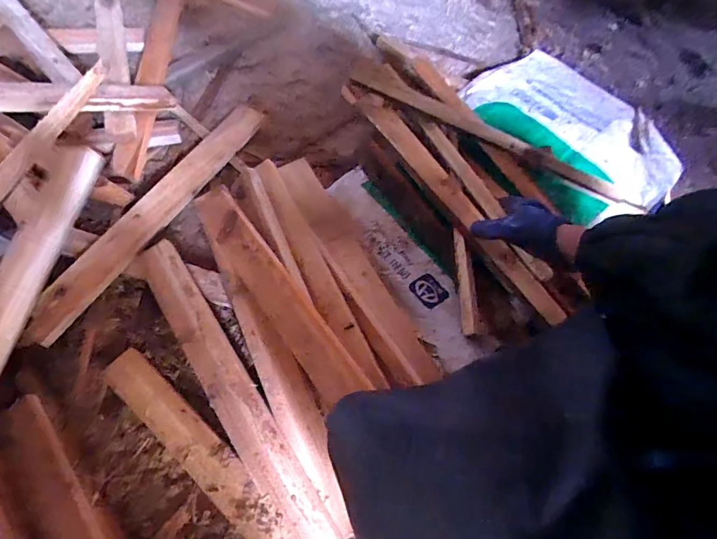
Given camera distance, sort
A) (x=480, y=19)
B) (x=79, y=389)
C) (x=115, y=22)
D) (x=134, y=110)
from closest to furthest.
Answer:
(x=79, y=389) < (x=134, y=110) < (x=115, y=22) < (x=480, y=19)

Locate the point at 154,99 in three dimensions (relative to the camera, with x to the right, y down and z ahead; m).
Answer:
(-0.326, -0.270, 0.646)

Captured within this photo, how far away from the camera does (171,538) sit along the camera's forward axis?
49.6 cm

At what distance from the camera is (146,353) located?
0.572 meters

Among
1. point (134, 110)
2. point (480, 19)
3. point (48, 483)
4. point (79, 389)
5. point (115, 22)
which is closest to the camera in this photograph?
point (48, 483)

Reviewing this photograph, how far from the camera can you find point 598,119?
0.761 meters

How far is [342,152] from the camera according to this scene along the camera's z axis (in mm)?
732

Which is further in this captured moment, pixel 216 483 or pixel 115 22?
pixel 115 22

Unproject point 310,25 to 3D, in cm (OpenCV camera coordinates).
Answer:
(-10.2, -51.8, 86.0)

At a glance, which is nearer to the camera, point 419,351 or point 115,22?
point 419,351

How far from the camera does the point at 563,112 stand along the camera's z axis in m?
0.763

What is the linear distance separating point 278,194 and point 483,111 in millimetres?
424

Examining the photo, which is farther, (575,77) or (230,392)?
(575,77)

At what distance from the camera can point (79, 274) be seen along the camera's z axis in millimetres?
569

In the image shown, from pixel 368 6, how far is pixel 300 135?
35.9cm

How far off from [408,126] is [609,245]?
1.300ft

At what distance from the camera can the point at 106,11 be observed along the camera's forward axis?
76.5 centimetres

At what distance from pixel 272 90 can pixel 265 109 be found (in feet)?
0.149

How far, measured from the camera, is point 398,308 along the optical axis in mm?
583

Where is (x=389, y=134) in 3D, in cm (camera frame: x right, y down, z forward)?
(5.5, -23.4, 70.2)

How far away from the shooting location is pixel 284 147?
29.64 inches

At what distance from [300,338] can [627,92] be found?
2.742 ft

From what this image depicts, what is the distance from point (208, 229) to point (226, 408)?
0.246 metres
